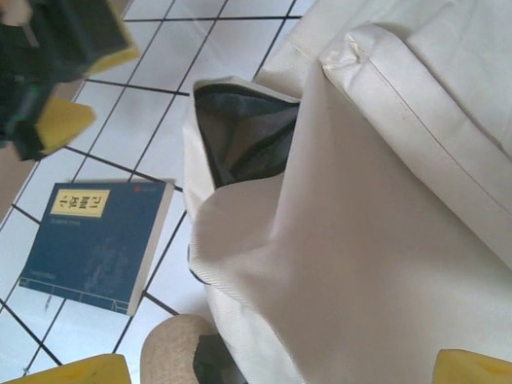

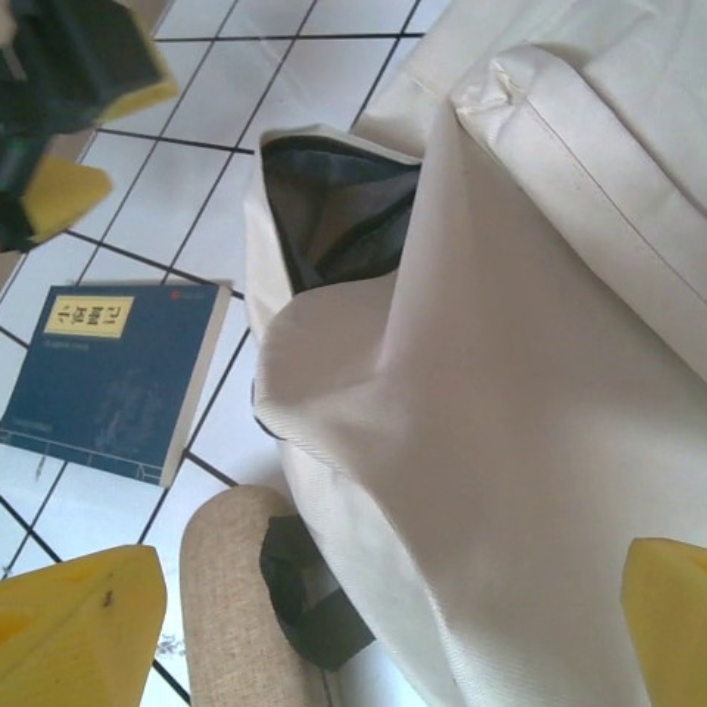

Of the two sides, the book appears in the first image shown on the left.
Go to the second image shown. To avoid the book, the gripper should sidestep right.
